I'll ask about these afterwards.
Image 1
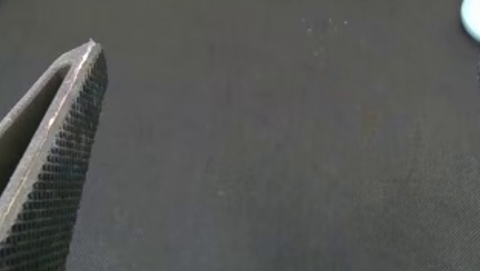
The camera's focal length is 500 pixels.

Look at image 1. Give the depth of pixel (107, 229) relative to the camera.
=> 32.4 cm.
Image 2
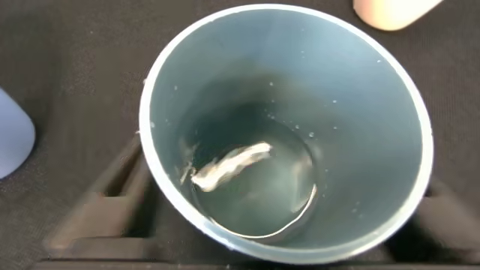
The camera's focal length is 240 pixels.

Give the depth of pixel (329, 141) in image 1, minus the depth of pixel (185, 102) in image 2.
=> 27.8 cm.
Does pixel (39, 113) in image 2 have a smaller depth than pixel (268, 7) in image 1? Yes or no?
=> Yes.
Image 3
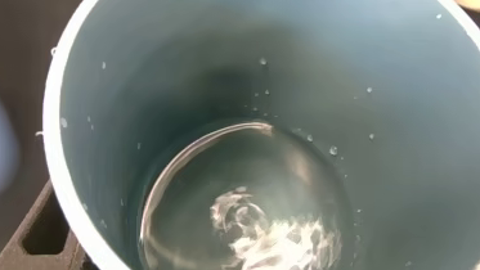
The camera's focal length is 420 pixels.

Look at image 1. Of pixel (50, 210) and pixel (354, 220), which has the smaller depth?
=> Pixel (50, 210).
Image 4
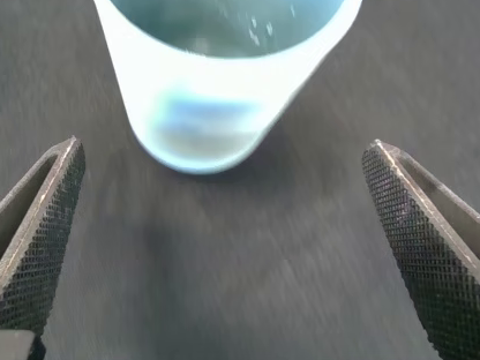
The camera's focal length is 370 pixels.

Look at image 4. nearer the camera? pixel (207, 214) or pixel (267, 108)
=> Pixel (267, 108).
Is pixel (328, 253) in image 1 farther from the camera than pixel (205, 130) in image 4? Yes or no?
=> Yes.
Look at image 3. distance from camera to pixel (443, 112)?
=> 8.4 cm.
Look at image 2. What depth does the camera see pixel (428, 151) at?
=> 6.2 cm.
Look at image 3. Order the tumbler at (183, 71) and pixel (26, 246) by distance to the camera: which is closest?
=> Pixel (26, 246).
